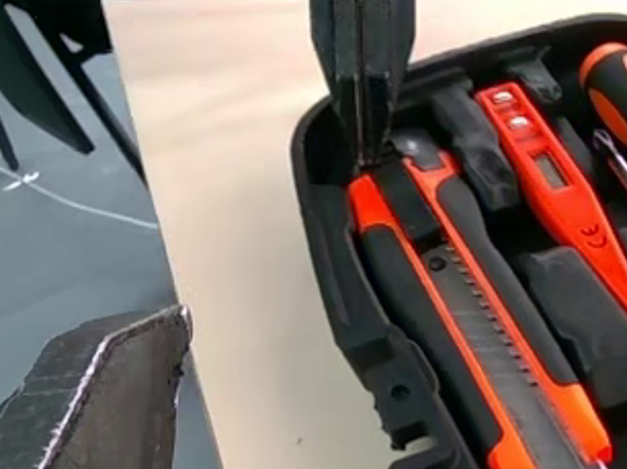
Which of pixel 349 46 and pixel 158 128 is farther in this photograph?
pixel 158 128

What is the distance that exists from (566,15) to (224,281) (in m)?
0.182

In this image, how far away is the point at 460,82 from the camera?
0.922 ft

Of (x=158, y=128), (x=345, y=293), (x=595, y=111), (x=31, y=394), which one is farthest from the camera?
(x=158, y=128)

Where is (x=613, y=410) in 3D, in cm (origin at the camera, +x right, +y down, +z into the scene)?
(7.6, 4.4, 19.7)

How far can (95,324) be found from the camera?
0.281 ft

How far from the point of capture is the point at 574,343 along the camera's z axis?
0.205 meters

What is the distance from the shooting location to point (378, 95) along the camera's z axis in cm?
25.2

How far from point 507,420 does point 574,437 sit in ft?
0.054

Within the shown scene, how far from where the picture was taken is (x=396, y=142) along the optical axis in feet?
0.883

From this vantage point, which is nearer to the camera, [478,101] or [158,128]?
[478,101]

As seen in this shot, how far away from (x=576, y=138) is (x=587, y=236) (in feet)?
0.157

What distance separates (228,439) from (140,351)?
0.150 m

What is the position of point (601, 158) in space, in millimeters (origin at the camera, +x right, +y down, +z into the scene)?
(92, -24, 255)

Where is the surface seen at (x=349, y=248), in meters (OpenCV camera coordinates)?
(0.011, 0.004, 0.237)

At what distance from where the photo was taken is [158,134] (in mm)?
331

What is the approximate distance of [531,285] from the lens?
0.723ft

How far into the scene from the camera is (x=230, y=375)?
24.4 cm

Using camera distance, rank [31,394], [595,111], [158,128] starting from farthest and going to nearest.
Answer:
[158,128]
[595,111]
[31,394]

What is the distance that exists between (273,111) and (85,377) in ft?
0.852

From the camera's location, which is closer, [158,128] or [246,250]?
[246,250]

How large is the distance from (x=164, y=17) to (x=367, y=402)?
229 millimetres

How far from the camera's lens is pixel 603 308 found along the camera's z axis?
21.0cm
